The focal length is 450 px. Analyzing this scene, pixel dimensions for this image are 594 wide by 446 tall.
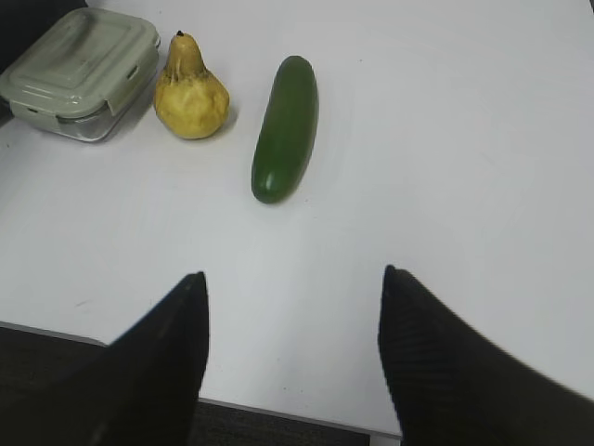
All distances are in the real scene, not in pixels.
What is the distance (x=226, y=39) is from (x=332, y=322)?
0.350m

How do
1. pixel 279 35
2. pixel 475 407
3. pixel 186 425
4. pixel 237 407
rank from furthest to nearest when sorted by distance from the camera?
pixel 279 35 > pixel 237 407 > pixel 186 425 > pixel 475 407

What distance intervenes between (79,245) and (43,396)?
328 mm

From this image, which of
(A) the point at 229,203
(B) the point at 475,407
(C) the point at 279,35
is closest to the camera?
(B) the point at 475,407

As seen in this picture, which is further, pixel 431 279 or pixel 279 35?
pixel 279 35

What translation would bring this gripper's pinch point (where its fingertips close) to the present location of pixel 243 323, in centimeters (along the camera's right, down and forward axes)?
(-3.9, 6.0, 21.1)

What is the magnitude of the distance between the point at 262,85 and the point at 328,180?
14.2 centimetres

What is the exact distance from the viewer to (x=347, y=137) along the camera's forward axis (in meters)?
0.442

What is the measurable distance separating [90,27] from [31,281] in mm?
239

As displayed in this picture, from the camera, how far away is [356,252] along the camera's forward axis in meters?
0.369

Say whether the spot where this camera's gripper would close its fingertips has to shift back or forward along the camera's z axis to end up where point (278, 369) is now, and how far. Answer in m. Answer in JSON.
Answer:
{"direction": "forward", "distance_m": 0.193}

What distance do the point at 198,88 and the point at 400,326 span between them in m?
0.333

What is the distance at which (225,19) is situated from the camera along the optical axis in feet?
1.786

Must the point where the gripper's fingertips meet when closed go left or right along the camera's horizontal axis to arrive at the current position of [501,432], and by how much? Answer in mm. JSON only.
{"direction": "right", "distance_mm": 27}

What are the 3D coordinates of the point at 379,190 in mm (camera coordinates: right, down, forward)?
(71, -14, 406)

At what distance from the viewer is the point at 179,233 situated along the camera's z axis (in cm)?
37.4

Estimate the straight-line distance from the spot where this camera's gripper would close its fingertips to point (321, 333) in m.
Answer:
0.220

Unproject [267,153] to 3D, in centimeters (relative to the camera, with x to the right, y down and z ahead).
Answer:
(-2.6, -4.4, 37.9)

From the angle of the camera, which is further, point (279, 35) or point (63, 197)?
point (279, 35)

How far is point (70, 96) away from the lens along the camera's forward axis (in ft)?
1.240

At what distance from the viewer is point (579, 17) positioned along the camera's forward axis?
570 millimetres

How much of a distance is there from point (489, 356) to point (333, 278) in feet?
0.910

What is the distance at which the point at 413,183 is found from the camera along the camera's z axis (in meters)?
0.412

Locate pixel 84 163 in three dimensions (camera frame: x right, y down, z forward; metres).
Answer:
(-0.193, -0.039, 0.413)

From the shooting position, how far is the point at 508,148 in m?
0.439

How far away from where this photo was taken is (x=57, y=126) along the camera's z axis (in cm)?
38.8

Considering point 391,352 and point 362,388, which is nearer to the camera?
point 391,352
